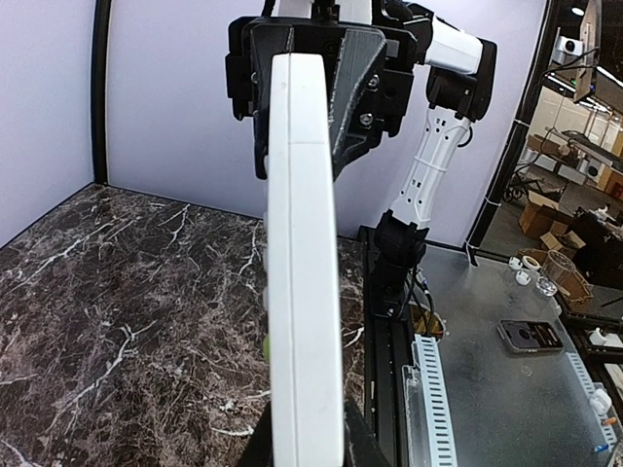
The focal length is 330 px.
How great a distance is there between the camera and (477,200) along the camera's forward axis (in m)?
0.733

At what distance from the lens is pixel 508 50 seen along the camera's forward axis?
21.51 inches

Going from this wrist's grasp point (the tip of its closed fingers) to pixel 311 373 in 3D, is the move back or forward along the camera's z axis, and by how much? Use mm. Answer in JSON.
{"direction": "back", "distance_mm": 28}

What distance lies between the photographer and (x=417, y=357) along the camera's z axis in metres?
0.473

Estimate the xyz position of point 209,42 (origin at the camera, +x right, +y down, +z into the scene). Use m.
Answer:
(-0.209, -0.427, 0.637)

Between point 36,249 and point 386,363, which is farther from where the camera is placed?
point 36,249

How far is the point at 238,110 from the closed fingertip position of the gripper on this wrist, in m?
0.169

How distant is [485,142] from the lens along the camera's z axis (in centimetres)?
66.1

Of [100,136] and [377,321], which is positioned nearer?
[377,321]

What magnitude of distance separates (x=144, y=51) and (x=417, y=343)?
0.854 m

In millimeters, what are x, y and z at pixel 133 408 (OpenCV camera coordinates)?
(-201, 205, 323)

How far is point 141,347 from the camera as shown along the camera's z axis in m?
0.400

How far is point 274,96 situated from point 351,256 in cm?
62.1

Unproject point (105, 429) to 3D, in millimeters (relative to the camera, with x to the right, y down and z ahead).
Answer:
(-226, 222, 289)

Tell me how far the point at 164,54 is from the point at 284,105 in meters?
0.768

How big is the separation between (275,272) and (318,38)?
127 millimetres

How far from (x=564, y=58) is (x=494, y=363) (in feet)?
2.111

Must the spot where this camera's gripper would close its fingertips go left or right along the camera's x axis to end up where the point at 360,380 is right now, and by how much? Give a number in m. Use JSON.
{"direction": "right", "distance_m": 0.076}

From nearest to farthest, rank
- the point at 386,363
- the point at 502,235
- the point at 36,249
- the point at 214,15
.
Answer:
the point at 386,363 < the point at 36,249 < the point at 214,15 < the point at 502,235

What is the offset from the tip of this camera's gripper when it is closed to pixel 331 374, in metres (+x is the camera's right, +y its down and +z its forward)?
(0.003, -0.025, -0.028)

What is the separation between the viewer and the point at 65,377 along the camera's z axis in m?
0.325

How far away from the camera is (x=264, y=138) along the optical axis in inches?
4.46

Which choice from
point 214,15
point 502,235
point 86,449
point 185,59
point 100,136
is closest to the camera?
point 86,449

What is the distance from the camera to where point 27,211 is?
563mm

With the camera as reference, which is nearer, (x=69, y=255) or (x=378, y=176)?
(x=69, y=255)

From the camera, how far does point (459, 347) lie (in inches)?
19.81

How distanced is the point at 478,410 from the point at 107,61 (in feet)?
3.510
